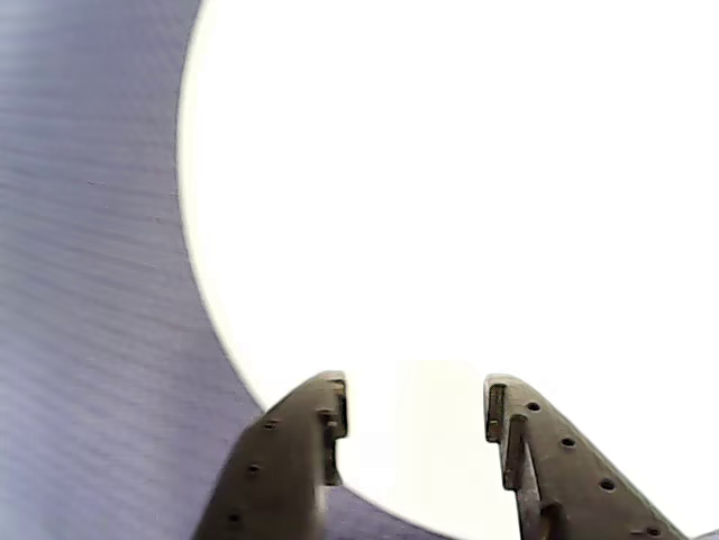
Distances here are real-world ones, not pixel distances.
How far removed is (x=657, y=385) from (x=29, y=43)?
0.314 m

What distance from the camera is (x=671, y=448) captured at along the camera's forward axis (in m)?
0.170

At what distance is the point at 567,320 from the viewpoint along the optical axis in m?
0.189

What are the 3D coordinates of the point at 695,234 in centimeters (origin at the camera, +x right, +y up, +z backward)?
(8.7, 0.9, -16.6)

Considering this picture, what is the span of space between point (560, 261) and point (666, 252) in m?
0.035

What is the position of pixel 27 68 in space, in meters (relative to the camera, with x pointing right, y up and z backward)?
(-0.190, 0.100, -0.238)

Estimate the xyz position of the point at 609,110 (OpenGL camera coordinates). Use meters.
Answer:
(0.063, 0.048, -0.176)

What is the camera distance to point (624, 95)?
0.567ft

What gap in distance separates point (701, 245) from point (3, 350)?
1.049 feet

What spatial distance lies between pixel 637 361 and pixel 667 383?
0.013m

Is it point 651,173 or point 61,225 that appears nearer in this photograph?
point 651,173

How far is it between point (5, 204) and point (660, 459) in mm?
311

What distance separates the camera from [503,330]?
198 mm

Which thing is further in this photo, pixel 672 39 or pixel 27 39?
pixel 27 39

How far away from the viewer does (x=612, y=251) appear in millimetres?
181

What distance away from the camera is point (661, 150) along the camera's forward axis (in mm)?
169

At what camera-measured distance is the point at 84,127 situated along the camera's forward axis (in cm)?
23.5

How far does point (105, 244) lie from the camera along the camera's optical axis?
23.5 cm

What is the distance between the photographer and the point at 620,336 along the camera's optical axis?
181mm

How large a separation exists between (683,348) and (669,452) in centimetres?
3.4
